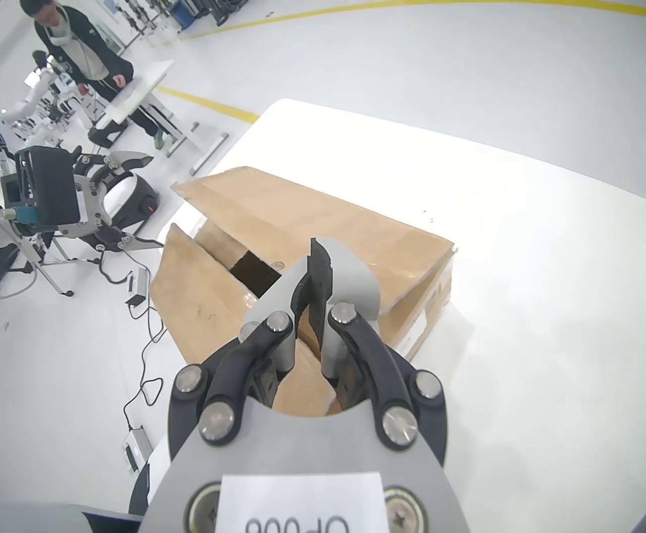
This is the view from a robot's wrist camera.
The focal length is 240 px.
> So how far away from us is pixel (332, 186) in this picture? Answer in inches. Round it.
The depth is 19 in.
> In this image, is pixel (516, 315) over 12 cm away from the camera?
Yes
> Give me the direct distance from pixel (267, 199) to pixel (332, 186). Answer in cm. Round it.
Roughly 26 cm in a straight line.
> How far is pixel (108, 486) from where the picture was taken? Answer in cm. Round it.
116 cm from the camera.
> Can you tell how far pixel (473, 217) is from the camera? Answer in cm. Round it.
34 cm, roughly.
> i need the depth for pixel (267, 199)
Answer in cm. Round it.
Estimated at 25 cm.
